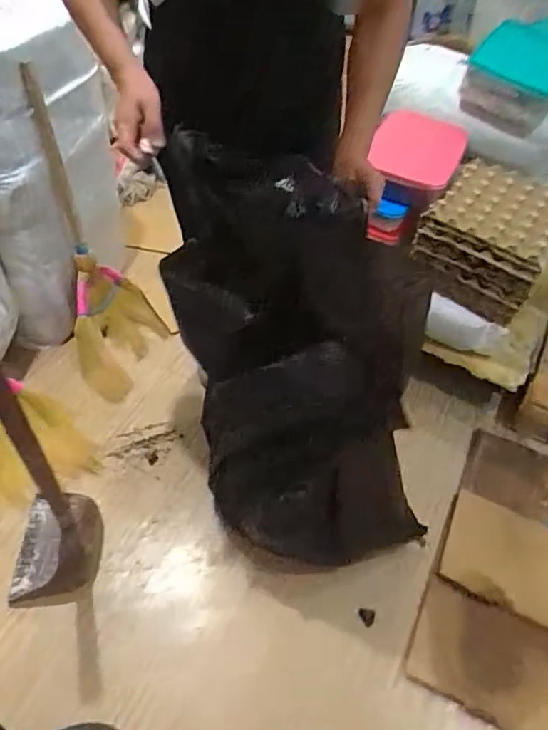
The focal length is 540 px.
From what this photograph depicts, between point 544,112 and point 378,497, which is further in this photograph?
point 544,112

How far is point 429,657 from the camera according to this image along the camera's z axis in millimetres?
1156

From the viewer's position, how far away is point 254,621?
1.19 m

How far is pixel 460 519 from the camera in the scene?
4.379ft

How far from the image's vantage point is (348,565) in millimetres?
1229

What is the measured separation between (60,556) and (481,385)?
3.710 feet

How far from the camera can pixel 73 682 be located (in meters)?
1.12

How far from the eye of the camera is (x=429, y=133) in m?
1.33

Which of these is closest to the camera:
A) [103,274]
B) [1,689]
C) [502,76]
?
[1,689]

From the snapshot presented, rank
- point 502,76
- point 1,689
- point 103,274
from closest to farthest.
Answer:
point 1,689 < point 502,76 < point 103,274

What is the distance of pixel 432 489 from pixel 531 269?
1.895ft

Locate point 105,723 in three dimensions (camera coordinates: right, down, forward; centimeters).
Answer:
(-32.3, 68.6, 104.6)

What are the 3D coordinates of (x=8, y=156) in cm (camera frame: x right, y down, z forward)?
(-64.5, -50.8, 129.4)

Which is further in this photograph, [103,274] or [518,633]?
[103,274]

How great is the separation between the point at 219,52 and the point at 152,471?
3.289 ft

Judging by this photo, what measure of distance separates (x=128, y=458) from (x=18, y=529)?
310 mm

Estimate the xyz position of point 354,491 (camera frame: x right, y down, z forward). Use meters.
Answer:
(0.175, 0.276, 1.206)

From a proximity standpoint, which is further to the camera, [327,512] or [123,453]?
[123,453]

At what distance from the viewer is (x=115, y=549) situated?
1.28 meters

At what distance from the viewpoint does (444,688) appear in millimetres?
1131

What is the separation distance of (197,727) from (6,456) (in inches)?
31.37

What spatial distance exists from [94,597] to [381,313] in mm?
988

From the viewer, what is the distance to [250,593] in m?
1.22
